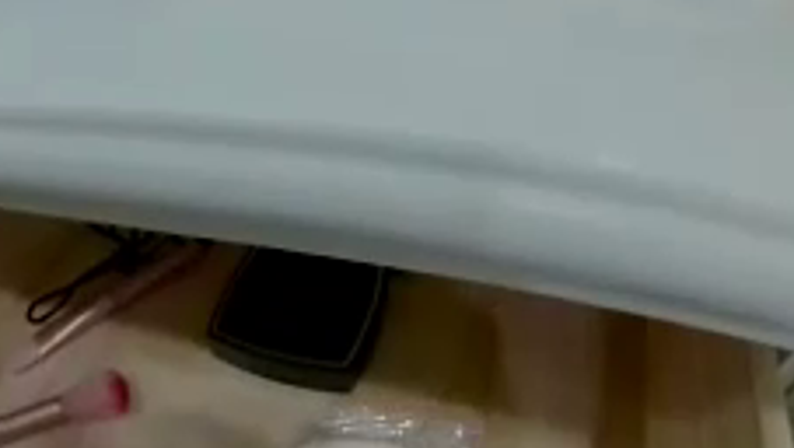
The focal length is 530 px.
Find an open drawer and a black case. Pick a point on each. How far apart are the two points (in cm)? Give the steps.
Open drawer: pixel (624, 407), depth ≈ 19.6 cm
Black case: pixel (302, 313), depth ≈ 22.0 cm
Offset across the image ≈ 13.6 cm
Depth offset = 22.0 - 19.6 = 2.4 cm
Distance = √(offset across the image² + depth offset²) = √(13.6² + 2.4²) = 13.8 cm
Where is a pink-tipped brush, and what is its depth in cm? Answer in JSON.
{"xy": [8, 425], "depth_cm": 18.9}
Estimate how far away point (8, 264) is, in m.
0.234
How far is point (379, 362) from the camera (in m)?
0.218
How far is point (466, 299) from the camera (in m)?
0.237
